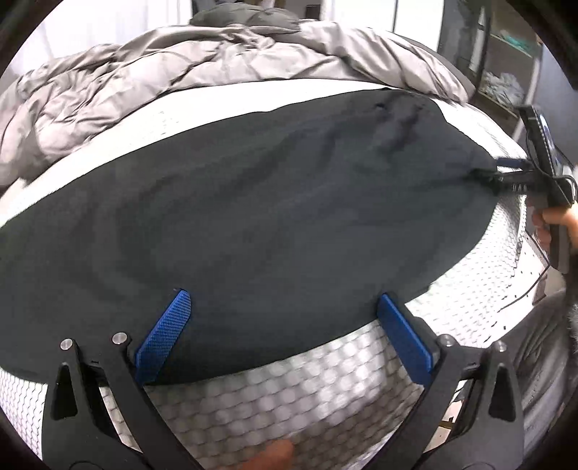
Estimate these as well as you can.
the surface at column 142, row 82 or the surface at column 268, row 327 in front	The surface at column 268, row 327
estimated depth of the surface at column 138, row 74	37 cm
the rumpled grey duvet at column 145, row 76 range from camera	38 cm
camera depth of the surface at column 286, row 306	11 cm
the surface at column 290, row 286 z distance from camera	12 cm
the surface at column 185, row 74 vs the surface at column 222, row 338 nearer camera	The surface at column 222, row 338
